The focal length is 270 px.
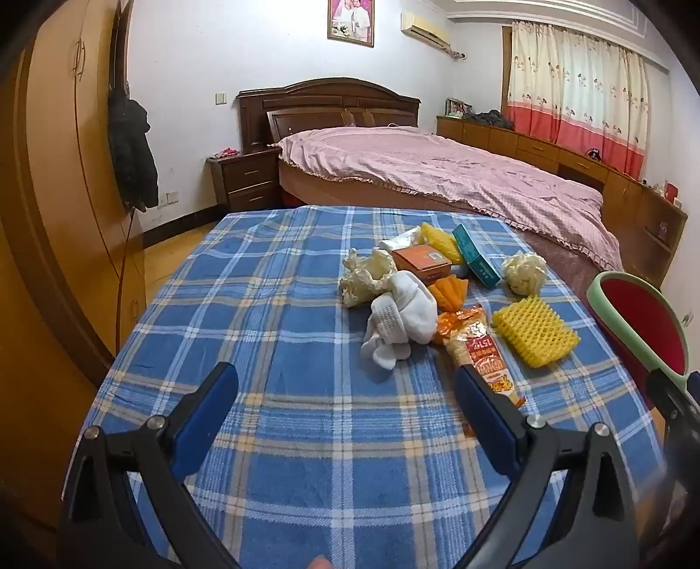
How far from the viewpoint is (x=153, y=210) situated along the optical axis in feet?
4.996

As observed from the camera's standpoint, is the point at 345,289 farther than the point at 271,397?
Yes

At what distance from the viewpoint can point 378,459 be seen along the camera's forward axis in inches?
5.82

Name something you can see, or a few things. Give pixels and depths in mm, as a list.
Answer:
- white sock (400,322): 204 mm
- snack packet (484,350): 182 mm

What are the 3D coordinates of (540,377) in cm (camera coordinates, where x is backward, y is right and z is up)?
(-18.6, 17.3, -7.9)

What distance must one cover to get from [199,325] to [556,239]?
35.95 inches

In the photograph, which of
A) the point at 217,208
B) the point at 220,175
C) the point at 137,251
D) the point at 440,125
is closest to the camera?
the point at 137,251

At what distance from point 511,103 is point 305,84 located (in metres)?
2.510

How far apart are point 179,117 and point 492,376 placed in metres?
2.116

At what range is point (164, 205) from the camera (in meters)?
1.566

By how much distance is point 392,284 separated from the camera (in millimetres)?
217

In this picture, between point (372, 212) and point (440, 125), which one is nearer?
point (372, 212)

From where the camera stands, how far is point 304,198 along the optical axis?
1.584 metres

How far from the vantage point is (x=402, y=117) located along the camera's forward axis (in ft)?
8.090

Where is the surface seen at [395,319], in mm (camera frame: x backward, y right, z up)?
(-204, 37, -23)

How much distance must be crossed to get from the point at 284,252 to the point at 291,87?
207.9 centimetres

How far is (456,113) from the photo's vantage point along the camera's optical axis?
2814 mm

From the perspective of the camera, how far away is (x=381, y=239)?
1.280ft
